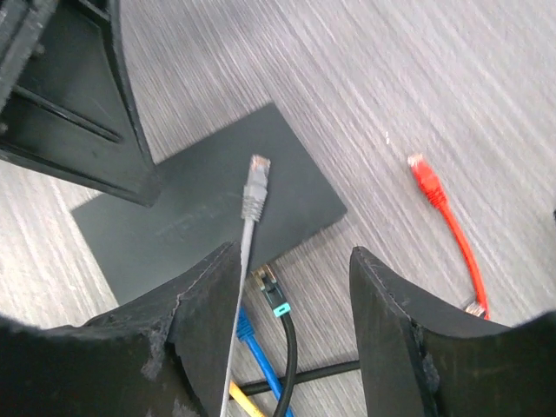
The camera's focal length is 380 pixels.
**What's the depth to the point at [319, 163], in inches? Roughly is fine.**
12 in

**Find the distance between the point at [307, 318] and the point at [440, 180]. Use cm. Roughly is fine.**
15 cm

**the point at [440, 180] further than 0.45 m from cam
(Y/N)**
N

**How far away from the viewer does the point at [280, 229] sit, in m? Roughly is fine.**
0.25 m

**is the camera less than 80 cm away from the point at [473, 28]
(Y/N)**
Y

